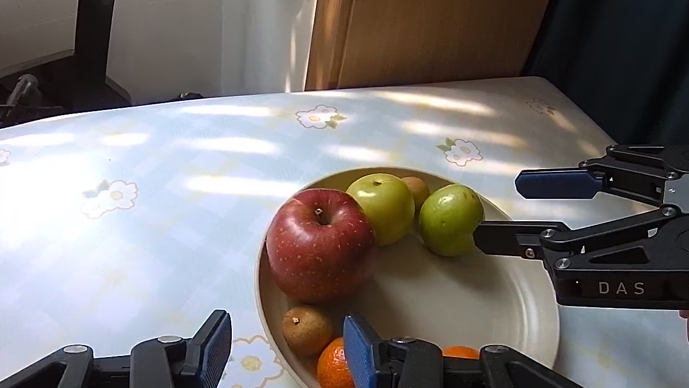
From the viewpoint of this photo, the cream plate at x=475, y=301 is 0.260 m away.
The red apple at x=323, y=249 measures 0.056 m across.
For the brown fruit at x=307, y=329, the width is 0.027 m.
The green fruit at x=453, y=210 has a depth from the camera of 0.255 m.
